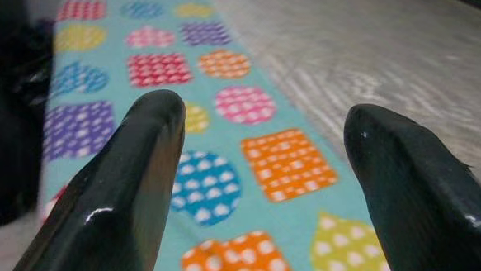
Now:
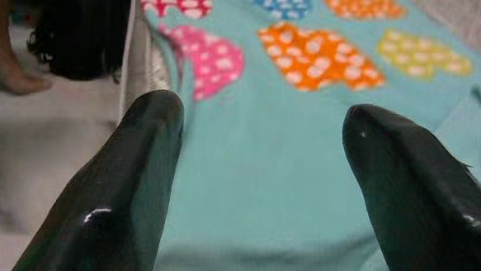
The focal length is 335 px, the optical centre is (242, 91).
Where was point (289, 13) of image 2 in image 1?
[217, 209]
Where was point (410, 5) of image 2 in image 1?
[340, 158]
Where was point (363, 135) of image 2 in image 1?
on the gripper
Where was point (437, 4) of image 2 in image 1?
hidden
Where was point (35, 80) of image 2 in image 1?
out of view
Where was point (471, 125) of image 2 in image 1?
out of view
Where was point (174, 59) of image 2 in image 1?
out of view
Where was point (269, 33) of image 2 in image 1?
[195, 259]
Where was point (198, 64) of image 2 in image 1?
out of view
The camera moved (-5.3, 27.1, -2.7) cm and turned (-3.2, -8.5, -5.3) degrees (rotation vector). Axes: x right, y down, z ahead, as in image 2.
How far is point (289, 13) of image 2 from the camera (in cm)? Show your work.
Match in image 1: (217, 209)
Lens distortion: small
With the camera's turn undone = (217, 209) rotated by (3.2, 8.5, 5.3) degrees = (257, 188)
Disparity in y = 188 - 13 = 175 px
Pixels from centre = 188 - 91 = 97 px
Depth = (focal length * move down - pixels from centre * move ahead) / disparity = (335 * 27.1 - 97 * (-2.7)) / 175 = (9078.5 - (-261.9)) / 175 = 9340.4 / 175 = 53.4 cm
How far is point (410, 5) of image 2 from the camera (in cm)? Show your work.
Match in image 1: (340, 158)
Lens distortion: small
With the camera's turn undone = (340, 158) rotated by (3.2, 8.5, 5.3) degrees = (389, 153)
Disparity in y = 153 - 5 = 148 px
Pixels from centre = 153 - 91 = 62 px
Depth = (focal length * move down - pixels from centre * move ahead) / disparity = (335 * 27.1 - 62 * (-2.7)) / 148 = (9078.5 - (-167.4)) / 148 = 9245.9 / 148 = 62.5 cm
